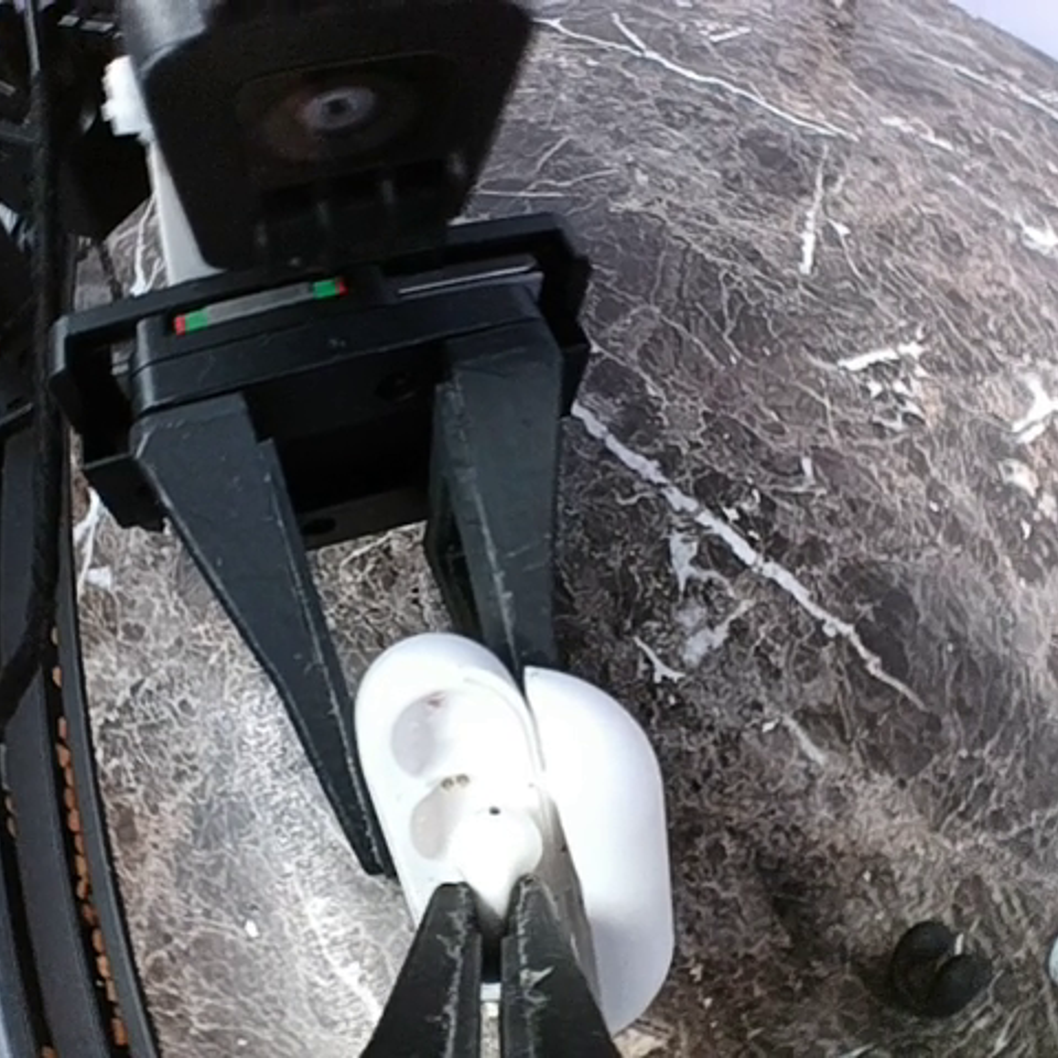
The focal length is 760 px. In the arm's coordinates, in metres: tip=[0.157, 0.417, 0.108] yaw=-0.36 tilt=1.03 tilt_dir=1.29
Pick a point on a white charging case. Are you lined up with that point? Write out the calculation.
White charging case: at (600, 860)
Going straight down, the gripper lands at: (544, 938)
Gap right in the picture ≈ 0.016 m
Gap up in the picture ≈ 0.006 m
Picture right, in the arm's axes = (cos(yaw), sin(yaw)) = (cos(-0.36), sin(-0.36)) = (0.936, -0.352)
Picture up, in the arm's axes = (-sin(yaw), cos(yaw)) = (0.352, 0.936)
Move = gap right × picture right + gap up × picture up = 0.016 × (0.936, -0.352) + 0.006 × (0.352, 0.936) = (0.017, 0.000) m
New position = tip + move = (0.157, 0.417) + (0.017, 0.000) = (0.174, 0.417) m
Distance to move = √(0.017² + 0.000²) = 0.017 m
Lined up (within 0.02 m)? 0.017 < 0.02, so yes
